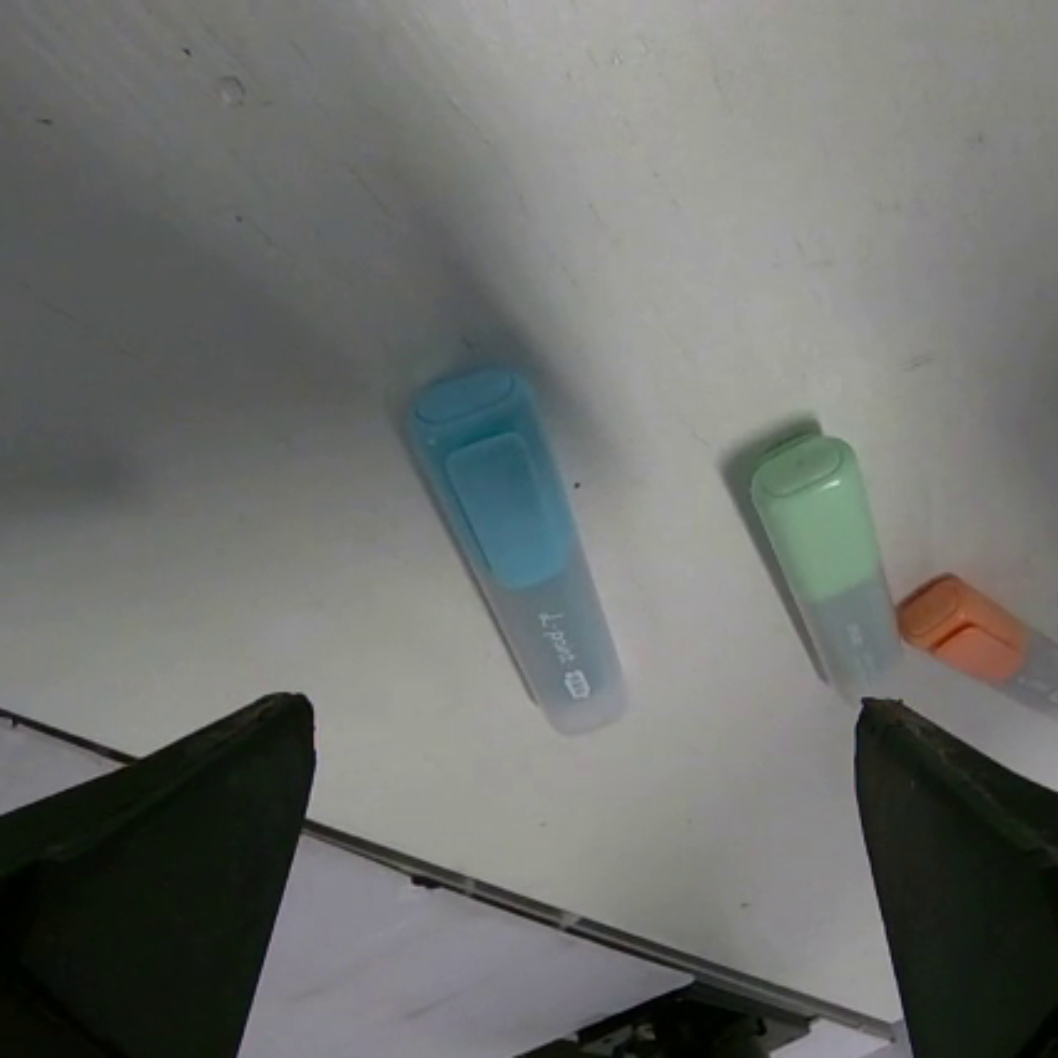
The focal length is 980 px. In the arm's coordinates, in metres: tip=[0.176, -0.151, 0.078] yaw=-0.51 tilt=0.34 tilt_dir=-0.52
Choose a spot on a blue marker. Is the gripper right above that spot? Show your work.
Blue marker: pixel (479, 441)
Where the gripper would land: (491, 488)
Error right in the picture: about 0.000 m
Error up in the picture: about 0.010 m
Picture right, in the arm's axes = (cos(yaw), sin(yaw)) = (cos(-0.51), sin(-0.51)) = (0.873, -0.488)
Picture up, in the arm's axes = (-sin(yaw), cos(yaw)) = (0.488, 0.873)
Move = error right * picture right + error up * picture up = 0.000 * (0.873, -0.488) + 0.010 * (0.488, 0.873) = (0.005, 0.009) m
Goal = tip + move = (0.176, -0.151) + (0.005, 0.009) = (0.181, -0.142) m
Length of the move = sqrt(0.005^2 + 0.009^2) = 0.010 m
Lined up (within 0.02 m)? 0.010 < 0.02, so yes
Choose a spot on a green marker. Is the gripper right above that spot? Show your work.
Green marker: pixel (812, 504)
Where the gripper would land: (491, 488)
Error right in the picture: about 0.068 m
Error up in the picture: about -0.023 m
Picture right, in the arm's axes = (cos(yaw), sin(yaw)) = (cos(-0.51), sin(-0.51)) = (0.873, -0.488)
Picture up, in the arm's axes = (-sin(yaw), cos(yaw)) = (0.488, 0.873)
Move = error right * picture right + error up * picture up = 0.068 * (0.873, -0.488) + (-0.023) * (0.488, 0.873) = (0.048, -0.053) m
Goal = tip + move = (0.176, -0.151) + (0.048, -0.053) = (0.224, -0.204) m
Length of the move = sqrt(0.048^2 + (-0.053)^2) = 0.072 m
Lined up (within 0.02 m)? 0.072 >= 0.02, so no
